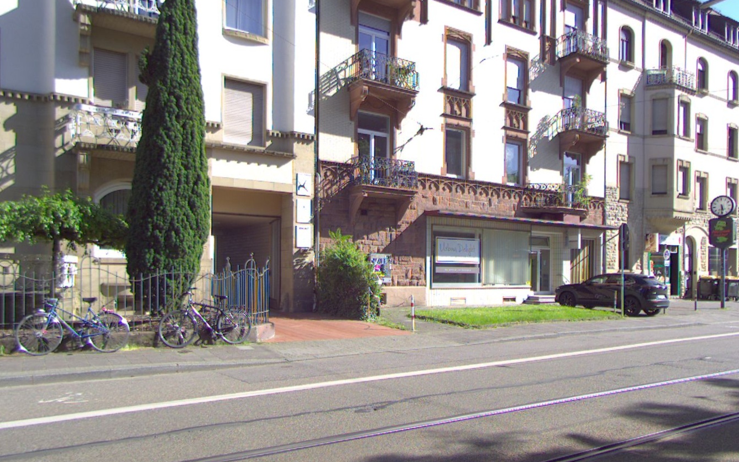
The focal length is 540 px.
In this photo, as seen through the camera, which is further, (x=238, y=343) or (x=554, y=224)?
(x=554, y=224)

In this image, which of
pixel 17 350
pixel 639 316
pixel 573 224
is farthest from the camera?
pixel 573 224

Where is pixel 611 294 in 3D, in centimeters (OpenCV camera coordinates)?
(879, 222, 1970)

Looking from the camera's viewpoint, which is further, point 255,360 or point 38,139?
point 38,139

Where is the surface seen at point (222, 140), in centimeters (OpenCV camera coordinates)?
(-464, -273, 1738)

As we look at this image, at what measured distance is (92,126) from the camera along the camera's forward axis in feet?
49.1

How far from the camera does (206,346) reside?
10.2 meters

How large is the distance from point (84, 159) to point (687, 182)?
1172 inches

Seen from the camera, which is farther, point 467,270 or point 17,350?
point 467,270

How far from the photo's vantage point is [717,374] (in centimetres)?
801

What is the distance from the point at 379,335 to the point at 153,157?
603 centimetres

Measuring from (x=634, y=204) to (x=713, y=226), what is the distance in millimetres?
4322

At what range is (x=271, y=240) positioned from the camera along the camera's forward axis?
64.9 ft

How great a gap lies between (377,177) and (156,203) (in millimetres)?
11873

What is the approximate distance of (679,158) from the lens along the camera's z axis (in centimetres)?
2997

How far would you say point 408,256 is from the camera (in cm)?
2113

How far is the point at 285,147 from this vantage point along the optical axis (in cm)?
1844

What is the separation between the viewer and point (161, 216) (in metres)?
10.8

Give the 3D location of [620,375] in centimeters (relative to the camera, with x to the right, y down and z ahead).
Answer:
(371, 205, 795)

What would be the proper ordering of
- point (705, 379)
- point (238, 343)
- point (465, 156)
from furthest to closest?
point (465, 156) → point (238, 343) → point (705, 379)

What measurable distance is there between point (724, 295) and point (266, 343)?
3045cm

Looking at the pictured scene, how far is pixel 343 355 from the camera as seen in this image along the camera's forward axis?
32.2 feet

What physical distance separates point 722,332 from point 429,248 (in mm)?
10351
